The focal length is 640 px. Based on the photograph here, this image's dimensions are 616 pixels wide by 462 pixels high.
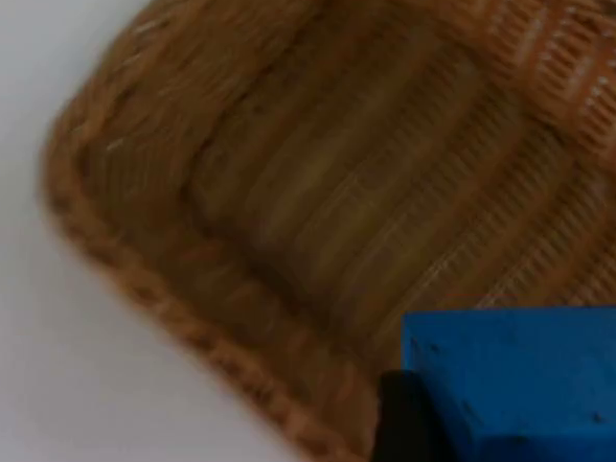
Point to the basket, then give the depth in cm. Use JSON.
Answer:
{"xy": [122, 227], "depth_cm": 23.4}

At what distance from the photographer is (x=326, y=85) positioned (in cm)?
26.9

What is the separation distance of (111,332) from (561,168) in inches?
7.79

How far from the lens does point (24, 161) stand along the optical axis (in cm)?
27.9

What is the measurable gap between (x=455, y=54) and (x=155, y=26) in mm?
125

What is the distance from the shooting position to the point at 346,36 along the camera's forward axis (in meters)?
0.272

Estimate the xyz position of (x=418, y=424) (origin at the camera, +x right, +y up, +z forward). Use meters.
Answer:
(0.016, -0.027, 0.091)

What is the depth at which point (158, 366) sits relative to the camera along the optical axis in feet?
0.871

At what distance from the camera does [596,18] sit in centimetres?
22.2

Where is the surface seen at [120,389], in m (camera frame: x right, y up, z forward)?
(-0.077, -0.065, 0.264)

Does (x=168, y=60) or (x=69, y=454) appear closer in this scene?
(x=168, y=60)

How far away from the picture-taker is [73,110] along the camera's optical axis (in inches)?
8.56

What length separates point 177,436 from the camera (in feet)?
0.857

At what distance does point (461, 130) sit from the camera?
0.268 metres

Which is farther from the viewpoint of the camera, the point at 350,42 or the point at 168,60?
the point at 350,42

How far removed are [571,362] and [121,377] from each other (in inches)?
8.03

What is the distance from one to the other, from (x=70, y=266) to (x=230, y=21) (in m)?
0.121

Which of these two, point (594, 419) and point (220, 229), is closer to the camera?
point (594, 419)
